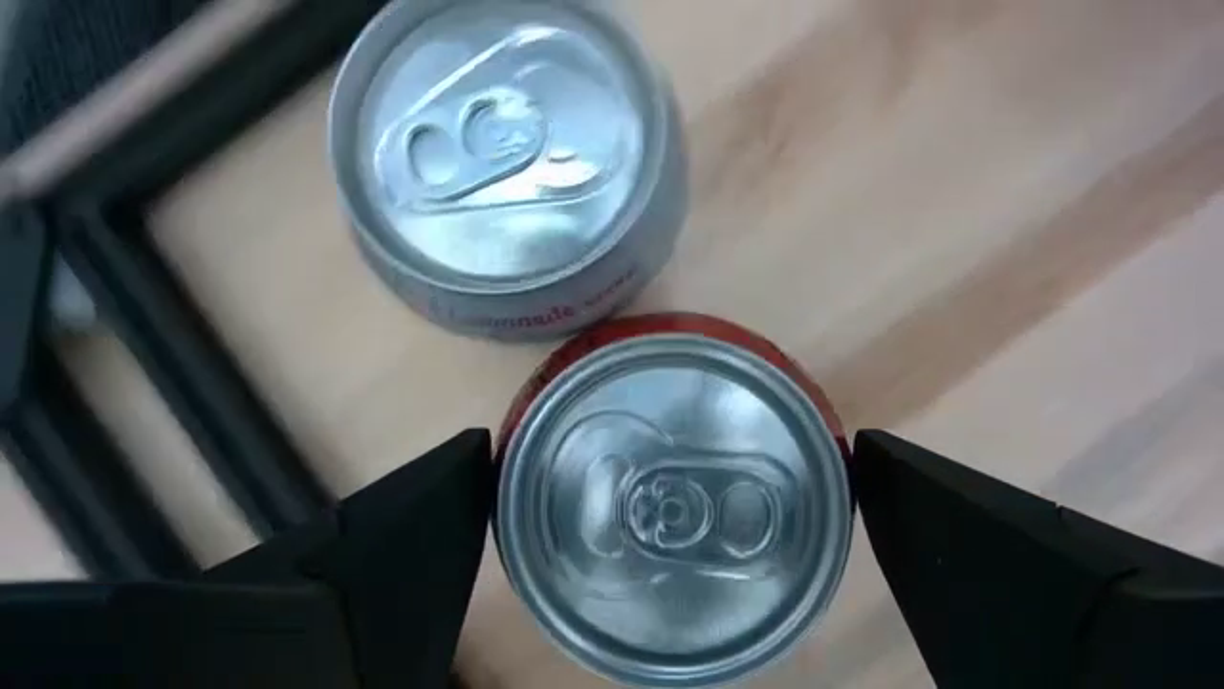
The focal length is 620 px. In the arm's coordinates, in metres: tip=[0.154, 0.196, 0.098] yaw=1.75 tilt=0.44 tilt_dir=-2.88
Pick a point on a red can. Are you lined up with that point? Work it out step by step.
Red can: pixel (674, 502)
Going straight down, the gripper lands at: (675, 460)
Gap right in the image ~ -0.001 m
Gap up in the image ~ -0.005 m
Image right, in the arm's axes = (cos(yaw), sin(yaw)) = (cos(1.75), sin(1.75)) = (-0.178, 0.984)
Image up, in the arm's axes = (-sin(yaw), cos(yaw)) = (-0.984, -0.178)
Move = gap right * image right + gap up * image up = -0.001 * (-0.178, 0.984) + (-0.005) * (-0.984, -0.178) = (0.005, 0.000) m
Goal = tip + move = (0.154, 0.196) + (0.005, 0.000) = (0.159, 0.196) m
Length of the move = sqrt(0.005**2 + 0.000**2) = 0.005 m
Lined up (within 0.02 m)? 0.005 < 0.02, so yes
